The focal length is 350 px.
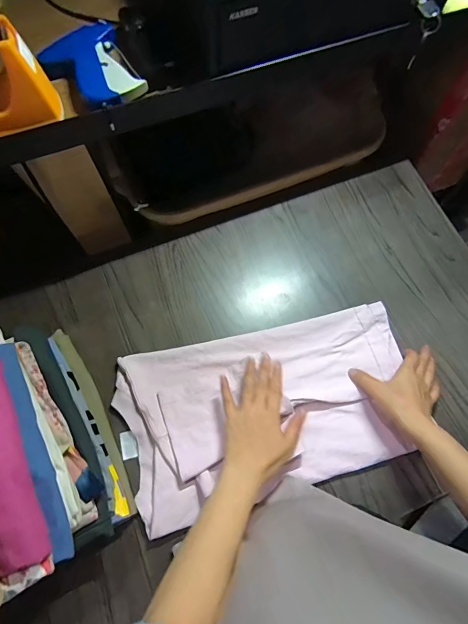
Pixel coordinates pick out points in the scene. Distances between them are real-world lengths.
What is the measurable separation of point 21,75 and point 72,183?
27.1 centimetres

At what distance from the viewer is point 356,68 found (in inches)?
27.76

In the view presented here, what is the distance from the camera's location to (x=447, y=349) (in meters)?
0.625

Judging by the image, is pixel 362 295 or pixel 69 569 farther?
pixel 362 295

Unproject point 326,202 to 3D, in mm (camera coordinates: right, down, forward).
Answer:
(185, -220, 707)

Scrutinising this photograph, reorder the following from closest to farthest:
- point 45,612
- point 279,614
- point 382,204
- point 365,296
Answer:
point 279,614
point 45,612
point 365,296
point 382,204

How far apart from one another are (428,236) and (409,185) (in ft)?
0.396

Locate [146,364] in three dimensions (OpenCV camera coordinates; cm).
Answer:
(-14.5, 8.8, 58.3)

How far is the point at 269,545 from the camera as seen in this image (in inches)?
13.39

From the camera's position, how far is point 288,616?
0.785ft

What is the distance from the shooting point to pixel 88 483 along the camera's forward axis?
1.477 ft

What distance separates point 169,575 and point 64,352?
353 mm

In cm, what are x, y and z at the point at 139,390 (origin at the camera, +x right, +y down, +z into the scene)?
(-15.2, 12.7, 56.4)

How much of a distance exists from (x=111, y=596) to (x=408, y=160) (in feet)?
3.054

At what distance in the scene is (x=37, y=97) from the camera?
1.216 feet

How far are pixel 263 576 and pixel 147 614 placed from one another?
0.381 feet

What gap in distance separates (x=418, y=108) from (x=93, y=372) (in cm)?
78.5

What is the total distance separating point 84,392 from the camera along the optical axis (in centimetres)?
55.4

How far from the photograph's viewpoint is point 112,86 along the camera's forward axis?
408 mm

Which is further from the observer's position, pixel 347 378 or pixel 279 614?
pixel 347 378

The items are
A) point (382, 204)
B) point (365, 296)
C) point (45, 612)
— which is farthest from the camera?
point (382, 204)

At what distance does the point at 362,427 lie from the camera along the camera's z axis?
0.560m

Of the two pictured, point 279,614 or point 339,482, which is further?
point 339,482
